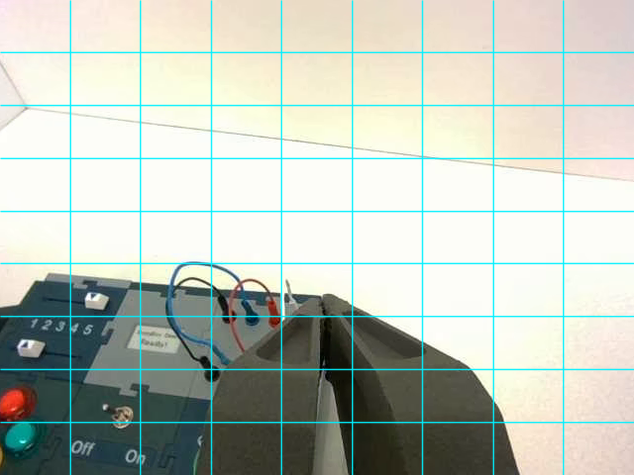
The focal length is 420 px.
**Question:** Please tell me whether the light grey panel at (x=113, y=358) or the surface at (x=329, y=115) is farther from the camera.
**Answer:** The surface at (x=329, y=115)

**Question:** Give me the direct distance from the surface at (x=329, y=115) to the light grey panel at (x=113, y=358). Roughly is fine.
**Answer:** Approx. 45 centimetres

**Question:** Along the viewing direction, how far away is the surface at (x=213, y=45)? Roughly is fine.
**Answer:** Approx. 61 centimetres

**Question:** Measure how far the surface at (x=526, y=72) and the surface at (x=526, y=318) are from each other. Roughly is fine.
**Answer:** Approx. 29 centimetres

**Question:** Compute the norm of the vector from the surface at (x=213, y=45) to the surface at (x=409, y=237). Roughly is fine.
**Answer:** Approx. 39 centimetres

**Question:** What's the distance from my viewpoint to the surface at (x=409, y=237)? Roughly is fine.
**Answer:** Approx. 55 centimetres

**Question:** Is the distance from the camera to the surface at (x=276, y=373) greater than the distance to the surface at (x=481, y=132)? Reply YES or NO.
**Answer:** NO

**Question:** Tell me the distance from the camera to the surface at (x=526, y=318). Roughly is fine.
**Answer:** Approx. 46 centimetres

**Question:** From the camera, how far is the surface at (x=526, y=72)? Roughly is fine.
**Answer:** Approx. 52 centimetres

